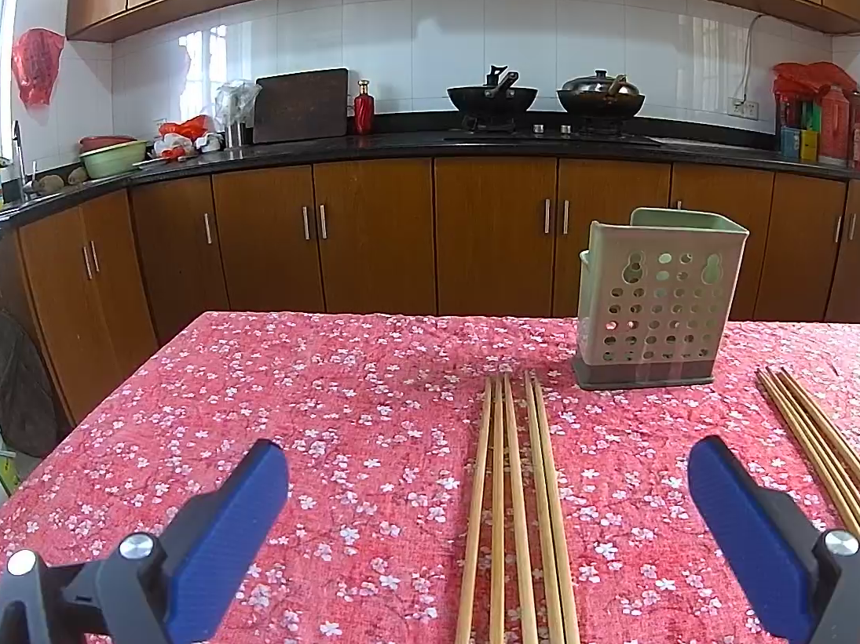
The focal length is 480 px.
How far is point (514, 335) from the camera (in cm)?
49.2
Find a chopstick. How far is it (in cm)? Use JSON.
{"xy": [481, 448], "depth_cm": 32.0}
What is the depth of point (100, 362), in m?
1.22
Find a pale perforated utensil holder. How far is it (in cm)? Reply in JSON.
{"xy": [656, 278], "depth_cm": 35.9}
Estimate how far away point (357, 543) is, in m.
0.24
